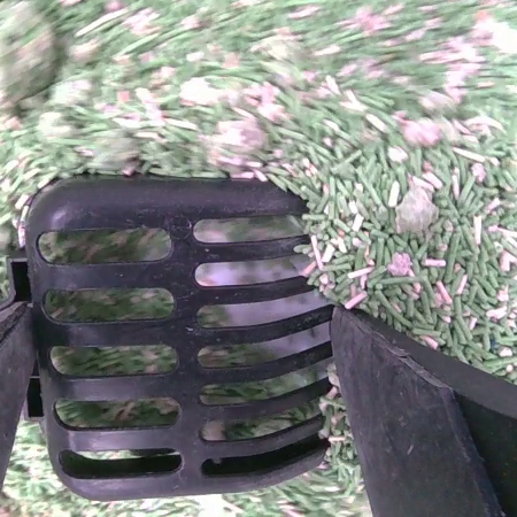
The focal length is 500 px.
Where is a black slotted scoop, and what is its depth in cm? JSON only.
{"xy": [179, 464], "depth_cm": 14.2}
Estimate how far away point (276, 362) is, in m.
0.14
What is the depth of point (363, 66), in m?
0.13
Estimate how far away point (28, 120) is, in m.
0.15
